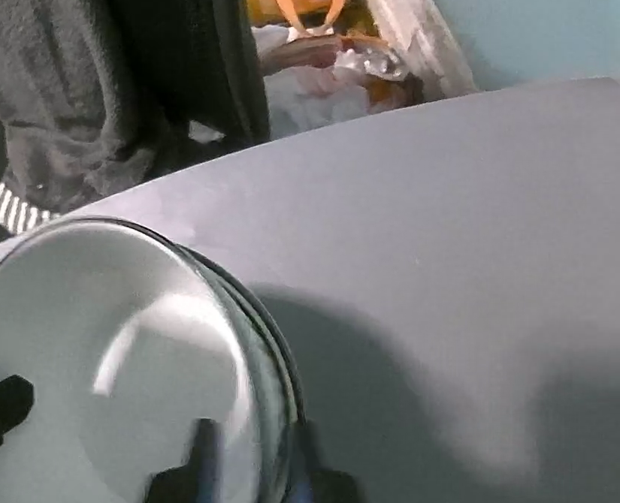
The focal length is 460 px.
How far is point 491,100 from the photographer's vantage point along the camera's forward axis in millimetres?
198

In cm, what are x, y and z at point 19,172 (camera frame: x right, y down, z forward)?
(-28.5, -9.0, 39.4)

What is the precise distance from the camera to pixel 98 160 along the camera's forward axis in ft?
1.219

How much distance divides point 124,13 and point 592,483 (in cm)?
36.6

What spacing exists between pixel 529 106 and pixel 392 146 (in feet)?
0.243

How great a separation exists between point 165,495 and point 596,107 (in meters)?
0.246

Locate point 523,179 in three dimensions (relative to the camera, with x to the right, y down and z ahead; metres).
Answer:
(0.096, -0.035, 0.191)

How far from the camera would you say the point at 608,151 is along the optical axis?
0.193 m

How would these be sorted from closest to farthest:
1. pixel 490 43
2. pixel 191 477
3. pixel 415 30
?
pixel 191 477 → pixel 490 43 → pixel 415 30

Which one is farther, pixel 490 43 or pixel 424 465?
pixel 490 43

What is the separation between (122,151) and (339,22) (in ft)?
1.485

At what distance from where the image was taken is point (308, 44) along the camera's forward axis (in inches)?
24.48

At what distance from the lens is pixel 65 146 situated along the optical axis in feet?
1.247

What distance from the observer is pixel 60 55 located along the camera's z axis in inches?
11.10

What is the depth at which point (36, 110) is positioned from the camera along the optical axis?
351 mm

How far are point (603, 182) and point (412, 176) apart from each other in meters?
0.098

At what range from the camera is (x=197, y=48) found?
228mm

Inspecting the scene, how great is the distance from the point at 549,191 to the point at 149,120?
1.015ft

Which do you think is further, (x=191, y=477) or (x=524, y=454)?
(x=524, y=454)

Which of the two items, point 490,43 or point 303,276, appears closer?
point 303,276

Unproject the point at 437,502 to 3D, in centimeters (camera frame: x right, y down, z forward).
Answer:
(5.8, 10.4, 17.2)

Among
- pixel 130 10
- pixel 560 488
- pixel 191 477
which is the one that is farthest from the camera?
pixel 130 10

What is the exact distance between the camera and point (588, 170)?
19.2cm
